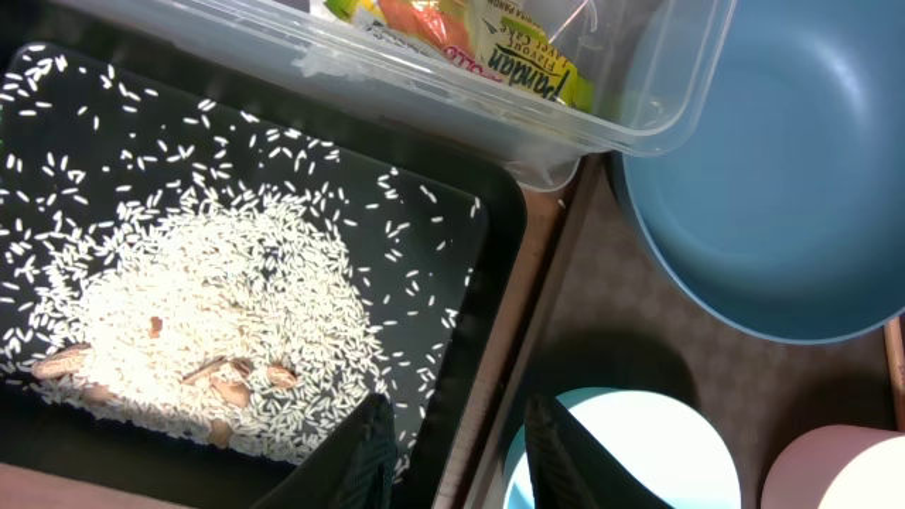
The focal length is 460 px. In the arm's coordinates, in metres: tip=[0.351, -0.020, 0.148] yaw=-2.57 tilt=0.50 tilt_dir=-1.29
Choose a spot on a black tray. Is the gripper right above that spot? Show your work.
Black tray: at (58, 443)
Where the gripper would land: (409, 322)
Gap right in the picture ≈ -0.166 m
Gap up in the picture ≈ -0.055 m
Picture right, in the arm's axes = (cos(yaw), sin(yaw)) = (cos(-2.57), sin(-2.57)) = (-0.841, -0.541)
Picture up, in the arm's axes = (-sin(yaw), cos(yaw)) = (0.541, -0.841)
Move = gap right × picture right + gap up × picture up = -0.166 × (-0.841, -0.541) + (-0.055) × (0.541, -0.841) = (0.110, 0.136) m
Target = tip + move = (0.351, -0.020) + (0.110, 0.136) = (0.461, 0.116) m
Distance to move = √(0.110² + 0.136²) = 0.175 m
Lined up (within 0.02 m)? 0.175 ≥ 0.02, so no
